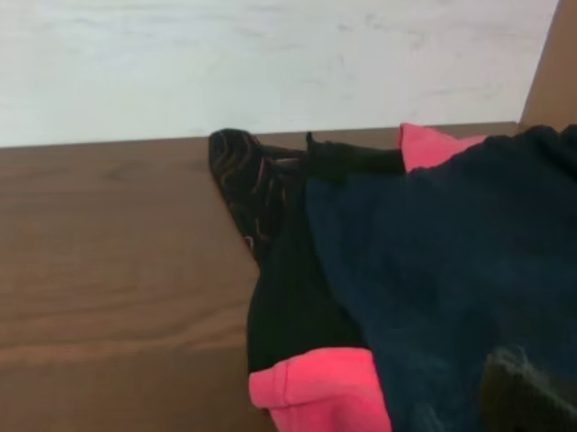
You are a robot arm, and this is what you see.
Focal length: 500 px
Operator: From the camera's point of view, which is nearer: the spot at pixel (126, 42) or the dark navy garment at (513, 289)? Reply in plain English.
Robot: The dark navy garment at (513, 289), by the look of it.
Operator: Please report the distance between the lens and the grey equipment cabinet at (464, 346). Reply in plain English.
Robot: I'd need a view that shows the grey equipment cabinet, and this one doesn't.
